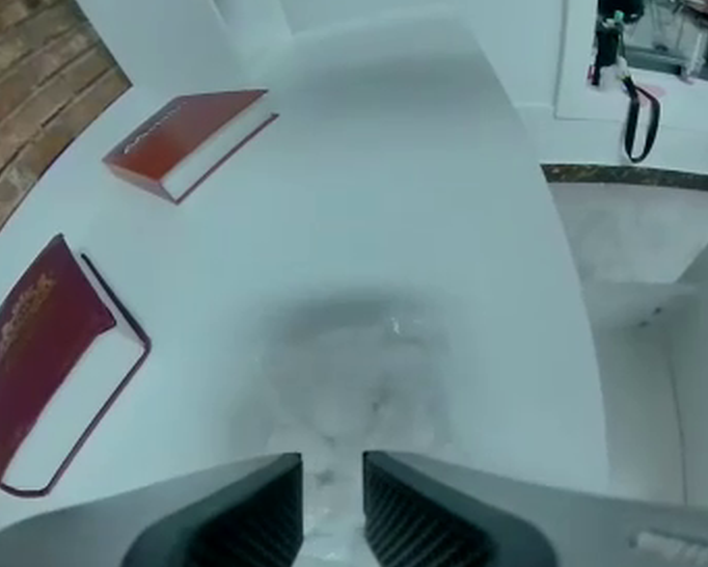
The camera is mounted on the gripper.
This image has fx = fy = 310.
The dark book at (55, 356) is how far from the camera?
6.3 inches.

The desk at (480, 171) is how far from the camera?
8.9 inches.

The spot at pixel (200, 42) is how far from the camera?
15.6 inches.

The spot at pixel (316, 345) is how far from the camera?
6.9 inches.

The spot at pixel (160, 171) is how far from the camera?
11.1 inches.

The spot at pixel (565, 464) is how far from the camera?
4.6 inches.

Which sits closer to the camera, the spot at pixel (322, 179) or the spot at pixel (449, 285), in this frame?
Should be the spot at pixel (449, 285).

i need the depth for the spot at pixel (609, 345)
Roughly 33.6 inches from the viewpoint.

